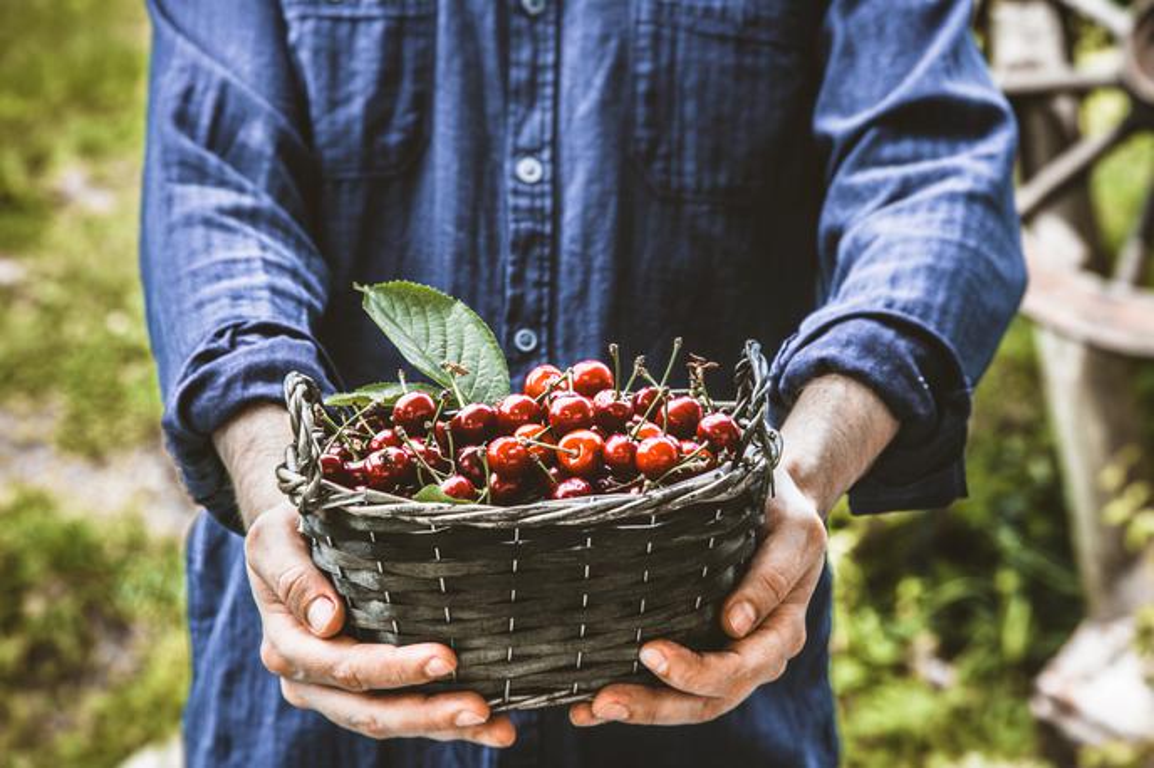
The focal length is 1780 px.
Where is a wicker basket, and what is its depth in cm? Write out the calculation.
Pixel: (540, 564)
Opposite edges: (326, 570), (752, 550)
Size in pixels = √((752 - 326)² + (570 - 550)²) = 426 px
Physical size ≈ 22.1 cm
Distance from the camera = focal length · physical size / size in pixels = 1780 · 22.1 / 426 = 92.3 cm
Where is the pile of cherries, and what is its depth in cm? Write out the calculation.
Pixel: (535, 441)
Opposite edges: (321, 458), (740, 428)
Size in pixels = √((740 - 321)² + (458 - 428)²) = 420 px
Physical size ≈ 22.4 cm
Distance from the camera = focal length · physical size / size in pixels = 1780 · 22.4 / 420 = 94.9 cm
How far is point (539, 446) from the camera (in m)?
0.941
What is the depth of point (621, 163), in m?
1.248
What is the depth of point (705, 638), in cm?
97.7
